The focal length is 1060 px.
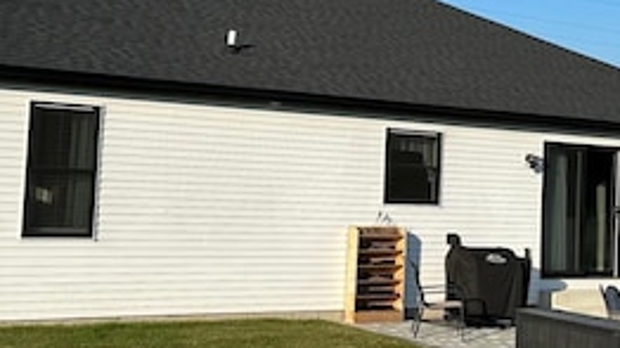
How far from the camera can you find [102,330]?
11789 mm

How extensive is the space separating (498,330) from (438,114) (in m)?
2.98

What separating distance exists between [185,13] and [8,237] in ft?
14.7

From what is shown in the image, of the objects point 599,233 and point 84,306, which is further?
point 599,233

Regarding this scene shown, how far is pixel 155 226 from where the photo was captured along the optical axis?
12553mm

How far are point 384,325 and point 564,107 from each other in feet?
15.2

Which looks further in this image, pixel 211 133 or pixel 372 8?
pixel 372 8

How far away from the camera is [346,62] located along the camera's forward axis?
14.9 metres

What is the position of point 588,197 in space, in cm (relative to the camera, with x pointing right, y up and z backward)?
(442, -36, -1715)

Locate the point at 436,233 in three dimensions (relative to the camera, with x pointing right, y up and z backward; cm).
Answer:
(175, -81, -1491)

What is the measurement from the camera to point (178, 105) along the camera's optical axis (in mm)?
12652

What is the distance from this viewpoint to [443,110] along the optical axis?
1459 cm

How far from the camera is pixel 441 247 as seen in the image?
1498 cm

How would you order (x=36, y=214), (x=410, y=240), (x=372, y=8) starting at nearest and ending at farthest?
1. (x=36, y=214)
2. (x=410, y=240)
3. (x=372, y=8)

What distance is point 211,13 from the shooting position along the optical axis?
1493 centimetres

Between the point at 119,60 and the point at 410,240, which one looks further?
the point at 410,240

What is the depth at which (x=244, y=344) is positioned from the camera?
1156cm

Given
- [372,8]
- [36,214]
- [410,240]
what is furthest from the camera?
[372,8]

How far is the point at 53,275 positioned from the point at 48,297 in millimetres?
239

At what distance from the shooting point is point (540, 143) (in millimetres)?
16010

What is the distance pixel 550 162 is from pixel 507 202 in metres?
1.27

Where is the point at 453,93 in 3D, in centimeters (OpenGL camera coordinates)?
(203, 115, -1509)

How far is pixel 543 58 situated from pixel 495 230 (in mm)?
4333
